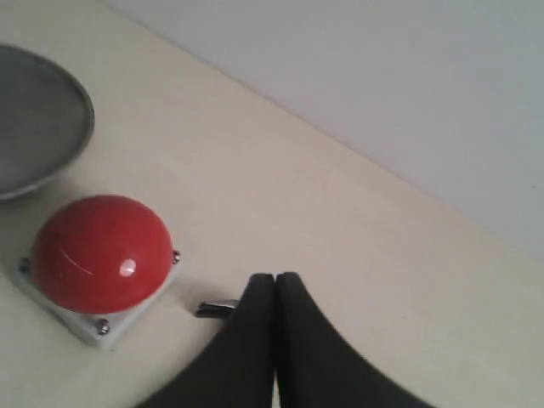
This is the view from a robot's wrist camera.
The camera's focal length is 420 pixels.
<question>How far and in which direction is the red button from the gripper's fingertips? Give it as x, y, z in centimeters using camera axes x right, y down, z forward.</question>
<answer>[-11.2, 1.2, 15.3]</answer>
